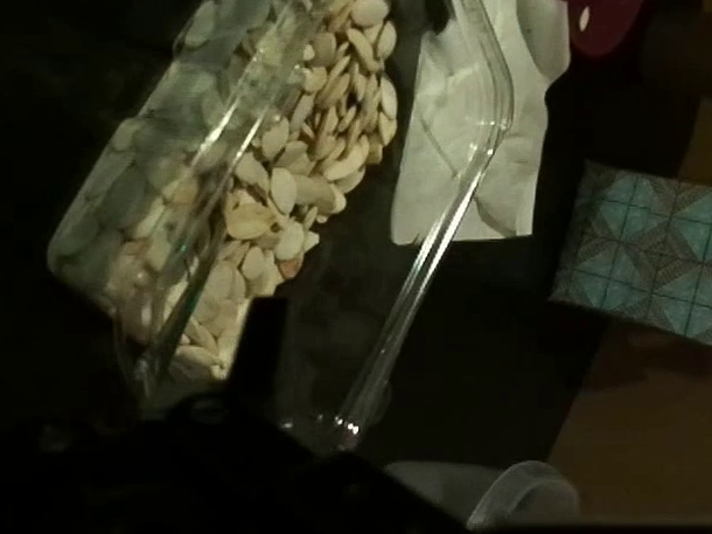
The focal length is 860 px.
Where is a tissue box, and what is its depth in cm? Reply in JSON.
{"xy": [669, 247], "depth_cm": 58.9}
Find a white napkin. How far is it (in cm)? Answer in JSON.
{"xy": [523, 7], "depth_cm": 47.5}
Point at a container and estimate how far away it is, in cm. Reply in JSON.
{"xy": [166, 212], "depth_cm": 25.4}
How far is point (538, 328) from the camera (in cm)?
63.2
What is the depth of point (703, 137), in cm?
86.5
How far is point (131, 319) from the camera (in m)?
0.254
